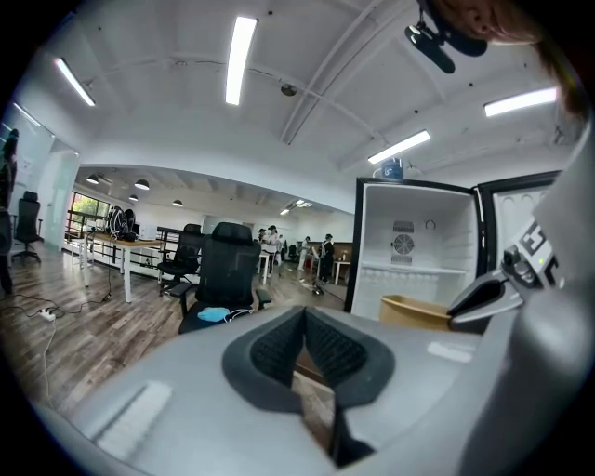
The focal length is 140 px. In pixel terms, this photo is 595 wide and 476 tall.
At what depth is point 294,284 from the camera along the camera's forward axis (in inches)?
140.66

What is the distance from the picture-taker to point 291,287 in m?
3.270

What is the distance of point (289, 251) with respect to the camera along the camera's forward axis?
5.214 meters

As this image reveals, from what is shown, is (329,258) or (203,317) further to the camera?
(329,258)

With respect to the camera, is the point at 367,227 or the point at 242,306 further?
the point at 242,306

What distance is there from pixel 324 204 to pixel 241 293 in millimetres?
3000

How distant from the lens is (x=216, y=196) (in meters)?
3.990

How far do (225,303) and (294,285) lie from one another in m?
2.539

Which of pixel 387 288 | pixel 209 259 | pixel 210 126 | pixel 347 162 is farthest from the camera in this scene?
pixel 347 162

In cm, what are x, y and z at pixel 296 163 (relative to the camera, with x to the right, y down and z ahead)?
(-9.3, -177.3, 311.9)

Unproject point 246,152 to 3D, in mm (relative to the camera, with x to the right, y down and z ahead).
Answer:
(-1117, -1796, 2582)

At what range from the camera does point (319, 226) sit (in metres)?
5.096

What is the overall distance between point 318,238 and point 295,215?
124.4cm

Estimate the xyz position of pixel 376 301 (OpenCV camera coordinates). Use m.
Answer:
(0.320, 0.269, 0.511)

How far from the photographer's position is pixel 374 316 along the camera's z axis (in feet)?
1.263

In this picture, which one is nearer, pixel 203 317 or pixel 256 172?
pixel 203 317

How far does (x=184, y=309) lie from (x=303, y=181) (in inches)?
126.35

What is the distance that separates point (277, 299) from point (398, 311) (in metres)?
2.518

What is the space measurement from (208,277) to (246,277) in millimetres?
319

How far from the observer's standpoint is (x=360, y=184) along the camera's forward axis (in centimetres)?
39.9

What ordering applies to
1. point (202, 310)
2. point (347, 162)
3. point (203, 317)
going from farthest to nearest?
point (347, 162) → point (202, 310) → point (203, 317)

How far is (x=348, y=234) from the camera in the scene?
466.3 cm

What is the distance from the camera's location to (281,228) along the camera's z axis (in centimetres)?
510.1
